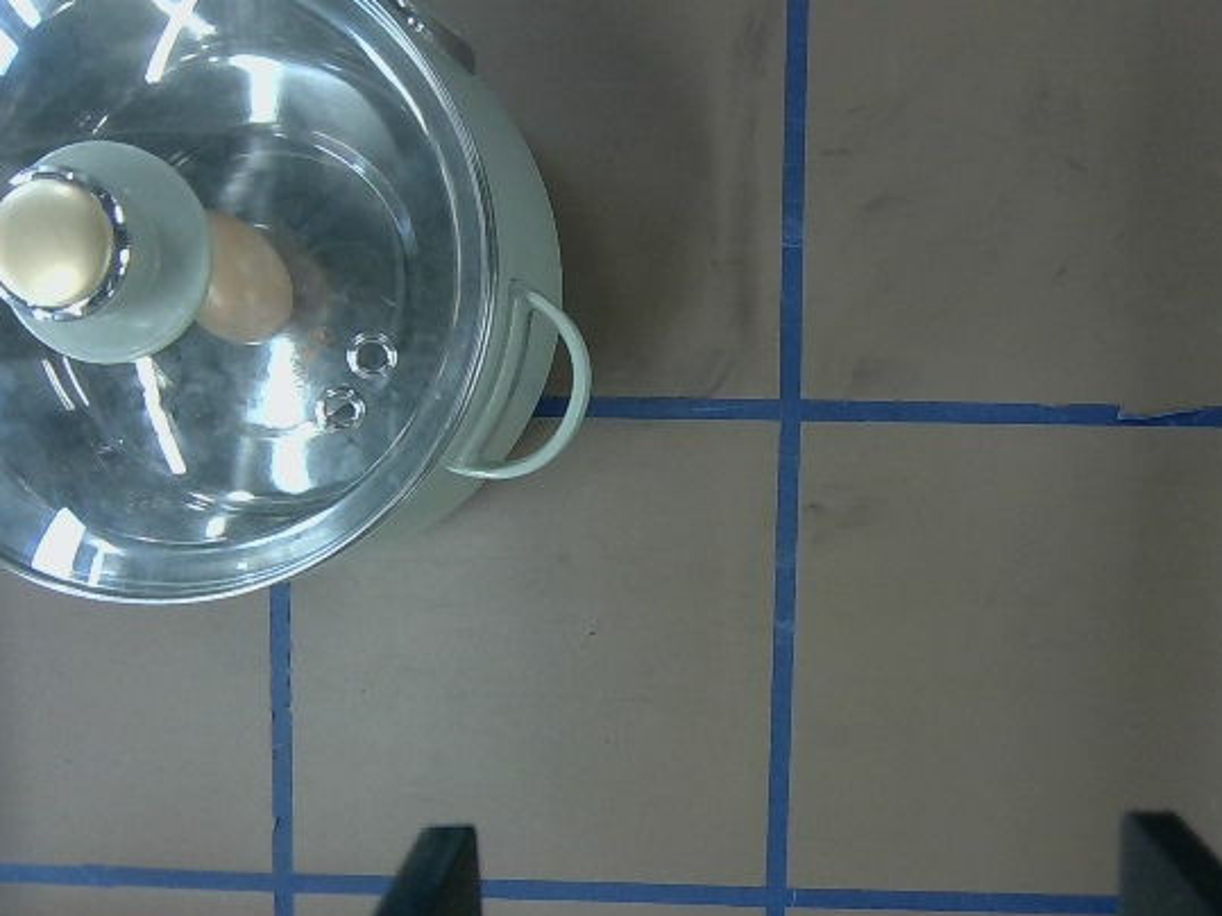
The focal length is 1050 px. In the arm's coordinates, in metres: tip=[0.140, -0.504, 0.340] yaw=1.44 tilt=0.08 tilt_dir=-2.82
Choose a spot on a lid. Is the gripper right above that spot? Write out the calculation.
Lid: at (323, 205)
Where the gripper would land: (764, 558)
Gap right in the image ≈ -0.188 m
Gap up in the image ≈ 0.161 m
Image right, in the arm's axes = (cos(yaw), sin(yaw)) = (cos(1.44), sin(1.44)) = (0.130, 0.991)
Image up, in the arm's axes = (-sin(yaw), cos(yaw)) = (-0.991, 0.130)
Move = gap right · image right + gap up · image up = -0.188 · (0.130, 0.991) + 0.161 · (-0.991, 0.130) = (-0.184, -0.165) m
New position = tip + move = (0.140, -0.504) + (-0.184, -0.165) = (-0.044, -0.669) m
Length of the move = √((-0.184)² + (-0.165)²) = 0.247 m
Lined up (within 0.02 m)? 0.247 ≥ 0.02, so no
